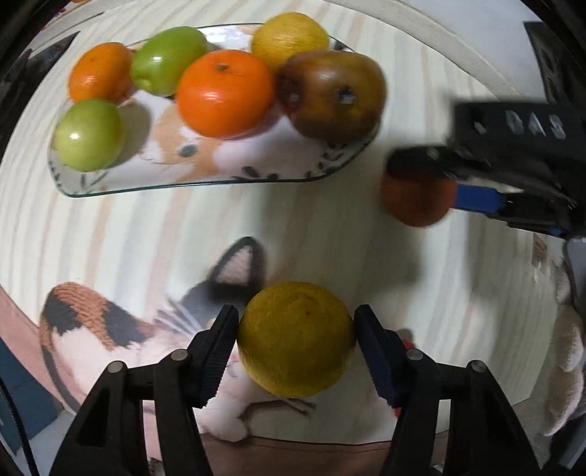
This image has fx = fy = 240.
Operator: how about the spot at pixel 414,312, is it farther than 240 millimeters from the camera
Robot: nope
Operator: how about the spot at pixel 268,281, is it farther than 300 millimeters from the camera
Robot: nope
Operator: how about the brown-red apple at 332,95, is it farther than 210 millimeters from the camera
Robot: nope
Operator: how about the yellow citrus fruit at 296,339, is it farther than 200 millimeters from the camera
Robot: nope
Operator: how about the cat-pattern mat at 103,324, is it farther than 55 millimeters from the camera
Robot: yep
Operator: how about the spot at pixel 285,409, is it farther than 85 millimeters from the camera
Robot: yep
